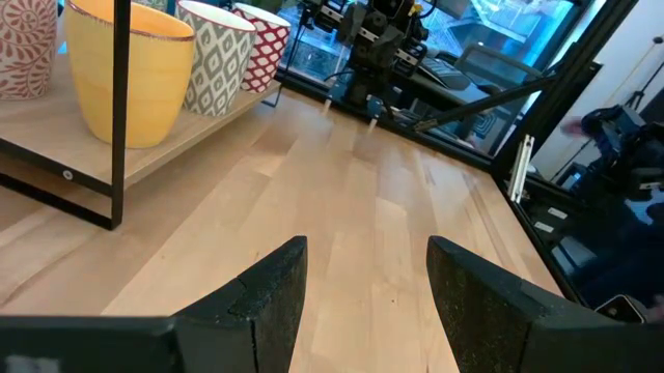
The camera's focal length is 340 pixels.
1. Under 20 cm from my fingertips to the red-patterned white ceramic mug located at (24, 87)?
Nope.
